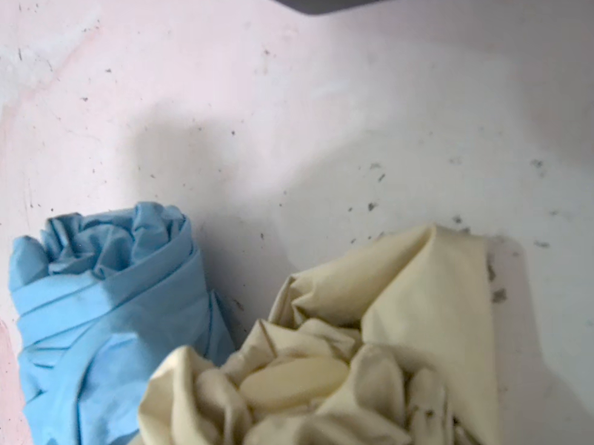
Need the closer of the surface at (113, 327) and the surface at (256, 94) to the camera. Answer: The surface at (113, 327).
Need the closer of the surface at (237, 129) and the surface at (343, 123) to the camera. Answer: The surface at (343, 123).
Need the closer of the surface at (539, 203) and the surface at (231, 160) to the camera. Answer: The surface at (539, 203).
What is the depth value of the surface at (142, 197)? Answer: ~6.7 inches.
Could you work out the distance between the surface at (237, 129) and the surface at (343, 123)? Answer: ~1.6 inches.
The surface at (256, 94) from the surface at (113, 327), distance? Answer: ~2.8 inches.
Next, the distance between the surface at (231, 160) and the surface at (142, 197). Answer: ~2.2 inches.
